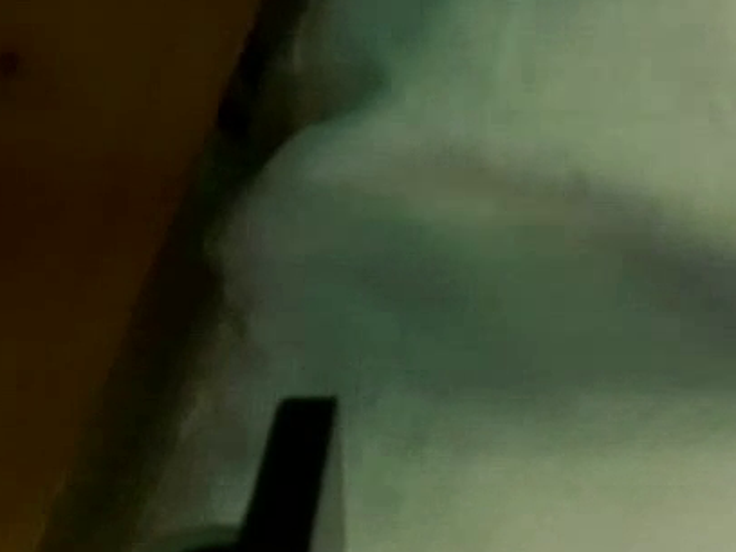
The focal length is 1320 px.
Which of these is closer to the viewer: the surface at (314, 518) or the surface at (65, 109)?
surface at (314, 518)
please estimate depth for the surface at (345, 282)
Use cm. No need to be exact.
23
How far are the surface at (345, 282) and the surface at (314, 518) from each other? Use cm. No need to be exact.
11
I want to know how far the surface at (47, 128) is from the surface at (322, 356). Use cm. No need to be exact.
6
